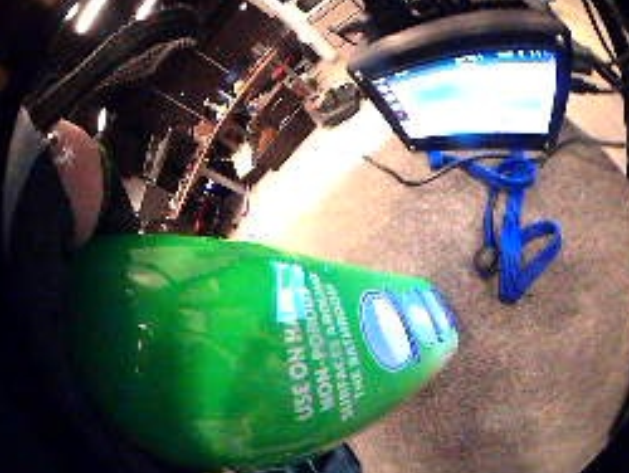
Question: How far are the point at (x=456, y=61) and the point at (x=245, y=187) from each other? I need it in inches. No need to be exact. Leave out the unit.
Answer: 87

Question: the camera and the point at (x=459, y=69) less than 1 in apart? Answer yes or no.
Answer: no

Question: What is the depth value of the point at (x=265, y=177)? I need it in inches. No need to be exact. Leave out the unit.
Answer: 74

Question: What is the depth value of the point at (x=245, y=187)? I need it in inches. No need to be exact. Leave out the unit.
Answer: 80

